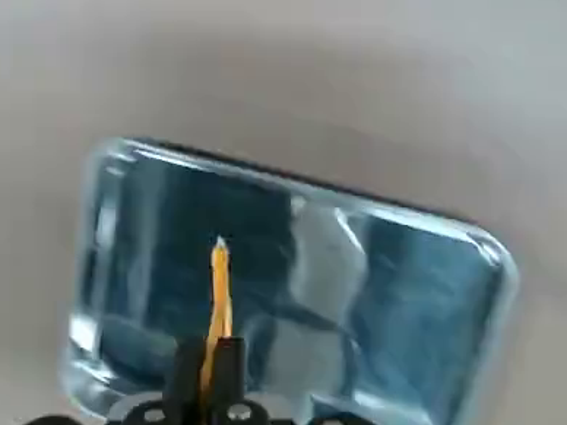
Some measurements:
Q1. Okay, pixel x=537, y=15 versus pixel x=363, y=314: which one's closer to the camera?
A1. pixel x=537, y=15

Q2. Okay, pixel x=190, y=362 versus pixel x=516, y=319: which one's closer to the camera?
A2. pixel x=190, y=362

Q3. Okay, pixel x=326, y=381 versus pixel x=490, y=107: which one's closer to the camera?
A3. pixel x=490, y=107

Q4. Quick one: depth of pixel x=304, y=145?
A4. ~35.3 cm

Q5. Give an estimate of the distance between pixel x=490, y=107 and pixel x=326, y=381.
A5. ~20.4 cm

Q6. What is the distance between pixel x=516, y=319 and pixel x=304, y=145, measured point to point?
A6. ~16.4 cm

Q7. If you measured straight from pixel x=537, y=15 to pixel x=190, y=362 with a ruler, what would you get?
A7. ~27.7 cm

